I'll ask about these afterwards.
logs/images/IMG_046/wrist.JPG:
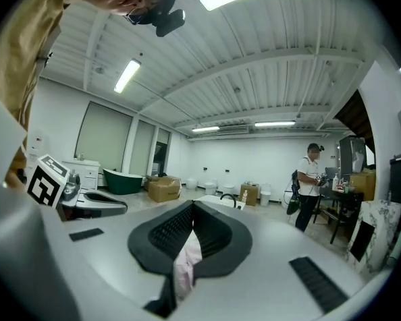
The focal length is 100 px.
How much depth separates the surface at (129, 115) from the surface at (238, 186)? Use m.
1.2 m.
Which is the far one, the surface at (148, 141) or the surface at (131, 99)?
The surface at (148, 141).
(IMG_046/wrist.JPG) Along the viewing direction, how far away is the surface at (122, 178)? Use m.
2.4 m.
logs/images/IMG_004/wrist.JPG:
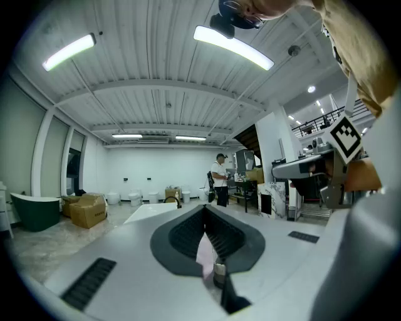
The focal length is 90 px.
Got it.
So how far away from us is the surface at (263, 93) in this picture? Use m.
1.8 m.
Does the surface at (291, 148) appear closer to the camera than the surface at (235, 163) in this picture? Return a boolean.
True
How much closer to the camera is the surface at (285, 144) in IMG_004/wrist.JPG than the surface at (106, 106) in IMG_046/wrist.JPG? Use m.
0.5 m.
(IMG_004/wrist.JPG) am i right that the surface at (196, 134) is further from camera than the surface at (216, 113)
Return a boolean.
True
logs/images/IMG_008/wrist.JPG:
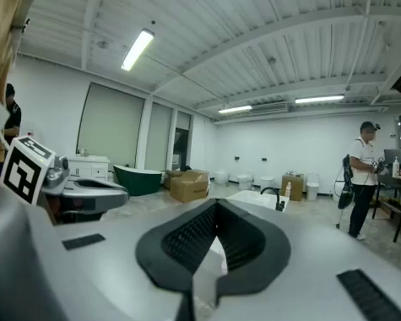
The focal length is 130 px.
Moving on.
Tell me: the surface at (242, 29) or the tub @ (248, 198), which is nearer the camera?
The surface at (242, 29).
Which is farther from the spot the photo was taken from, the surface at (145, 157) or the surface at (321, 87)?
The surface at (145, 157).
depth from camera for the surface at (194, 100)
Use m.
3.9 m.
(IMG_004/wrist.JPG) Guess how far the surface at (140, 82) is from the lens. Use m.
1.3 m.
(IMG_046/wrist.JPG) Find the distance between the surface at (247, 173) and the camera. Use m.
4.0 m.
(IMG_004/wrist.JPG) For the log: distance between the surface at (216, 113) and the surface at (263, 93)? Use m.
1.4 m.
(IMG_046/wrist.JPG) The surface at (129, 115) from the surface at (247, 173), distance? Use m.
5.0 m.
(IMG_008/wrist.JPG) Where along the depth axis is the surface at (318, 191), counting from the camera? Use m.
2.9 m.
